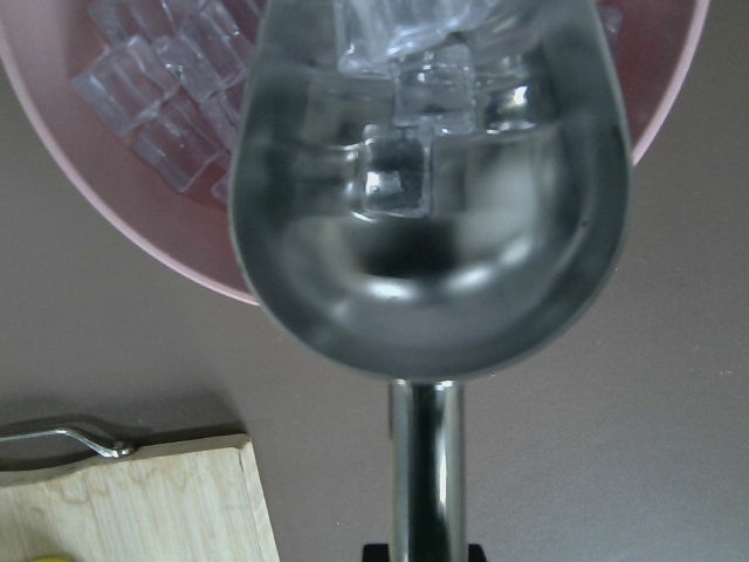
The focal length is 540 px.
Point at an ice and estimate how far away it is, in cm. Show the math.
Position in the image: (125, 84)
Endpoints: (96, 112), (159, 60)
Apparent span = √((159 - 96)² + (112 - 60)²) = 82 px
Actual span ≈ 2.8 cm
Distance = focal length · actual span / apparent span = 540 · 2.8 / 82 = 18.4 cm
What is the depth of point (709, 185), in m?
0.239
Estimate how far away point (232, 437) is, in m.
0.272
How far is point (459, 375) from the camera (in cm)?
11.7
